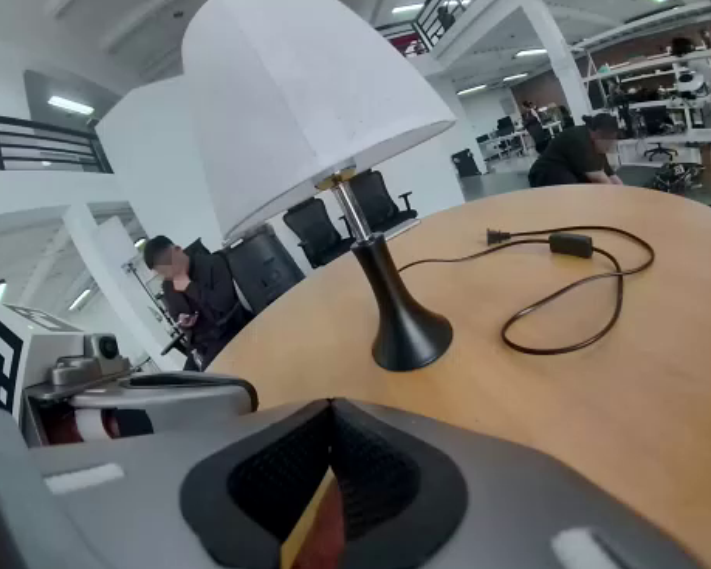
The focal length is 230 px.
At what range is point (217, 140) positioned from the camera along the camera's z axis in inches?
4.41

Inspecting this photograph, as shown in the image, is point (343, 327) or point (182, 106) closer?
point (343, 327)

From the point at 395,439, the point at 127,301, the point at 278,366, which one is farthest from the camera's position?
the point at 127,301

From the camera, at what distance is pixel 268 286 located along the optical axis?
2.10m

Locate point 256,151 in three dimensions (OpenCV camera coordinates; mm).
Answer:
(-49, -67, 101)

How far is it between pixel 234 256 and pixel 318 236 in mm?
908

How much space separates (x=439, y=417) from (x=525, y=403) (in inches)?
2.67

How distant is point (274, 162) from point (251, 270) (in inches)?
84.63

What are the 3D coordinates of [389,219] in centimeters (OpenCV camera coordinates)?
(38.3, -72.1, 253.9)

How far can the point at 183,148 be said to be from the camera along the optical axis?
2.10 meters

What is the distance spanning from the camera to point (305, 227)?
2435 mm

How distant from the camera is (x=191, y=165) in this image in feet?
7.16

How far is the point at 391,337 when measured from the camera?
0.24m

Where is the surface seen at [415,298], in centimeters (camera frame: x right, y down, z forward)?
(9.1, 2.1, 34.8)

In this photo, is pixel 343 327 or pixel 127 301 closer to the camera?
pixel 343 327

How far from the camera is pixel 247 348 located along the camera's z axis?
0.47 meters

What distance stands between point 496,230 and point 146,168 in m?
3.49

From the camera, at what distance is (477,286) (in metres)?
0.30

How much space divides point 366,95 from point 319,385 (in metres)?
0.28

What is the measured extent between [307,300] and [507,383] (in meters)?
0.47

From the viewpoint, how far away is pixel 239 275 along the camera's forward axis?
2.02 metres

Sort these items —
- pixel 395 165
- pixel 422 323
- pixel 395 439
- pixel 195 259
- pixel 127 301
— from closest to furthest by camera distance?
pixel 395 439 → pixel 422 323 → pixel 195 259 → pixel 127 301 → pixel 395 165

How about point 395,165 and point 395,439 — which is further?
point 395,165
